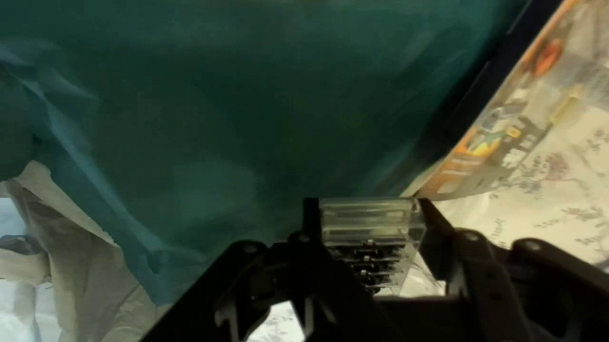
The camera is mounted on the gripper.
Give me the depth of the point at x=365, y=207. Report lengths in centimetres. 14.9 centimeters
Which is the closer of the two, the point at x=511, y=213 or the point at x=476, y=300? the point at x=476, y=300
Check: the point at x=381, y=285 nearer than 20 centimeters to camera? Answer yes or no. yes
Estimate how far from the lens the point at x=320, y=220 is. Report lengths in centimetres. 13.9 centimeters
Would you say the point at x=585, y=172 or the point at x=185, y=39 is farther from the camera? the point at x=585, y=172
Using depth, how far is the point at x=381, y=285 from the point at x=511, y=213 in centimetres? 42.7 centimeters
